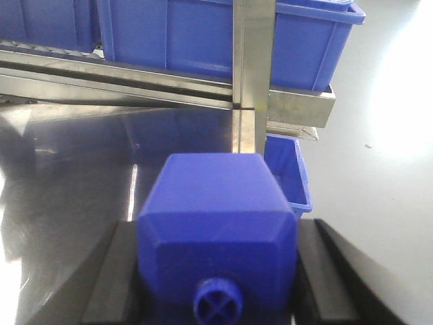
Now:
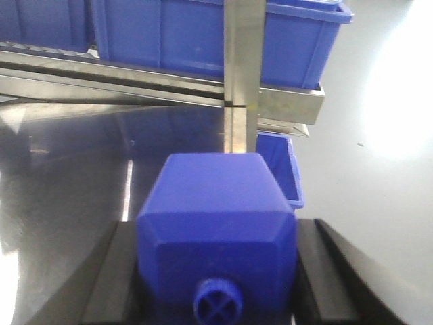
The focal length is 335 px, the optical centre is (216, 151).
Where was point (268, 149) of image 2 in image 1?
[276, 152]
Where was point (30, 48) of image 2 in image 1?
[35, 48]
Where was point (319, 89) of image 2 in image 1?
[330, 91]
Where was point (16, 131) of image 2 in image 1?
[21, 133]
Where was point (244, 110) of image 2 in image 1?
[253, 112]
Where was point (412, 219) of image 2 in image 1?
[420, 223]
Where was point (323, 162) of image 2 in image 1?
[330, 164]
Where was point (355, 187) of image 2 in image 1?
[362, 189]
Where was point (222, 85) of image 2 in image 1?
[231, 87]
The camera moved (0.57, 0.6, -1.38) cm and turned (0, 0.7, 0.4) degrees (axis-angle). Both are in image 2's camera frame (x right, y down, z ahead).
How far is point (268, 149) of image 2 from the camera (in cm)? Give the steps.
Match in image 1: (276, 152)
Lens distortion: small
With the camera's turn undone = (276, 152) rotated by (0, -0.7, -0.4) degrees = (272, 152)
Shift in x = 272 − 268 = 4 px, too small to triangulate
Depth by eye ≈ 133.8 cm
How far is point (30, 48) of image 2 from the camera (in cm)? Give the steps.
Match in image 1: (35, 48)
Lens distortion: small
With the camera's turn undone = (35, 48) rotated by (0, -0.7, -0.4) degrees = (29, 49)
Shift in x = 29 − 30 = -1 px, too small to triangulate
Depth by eye ≈ 70.3 cm
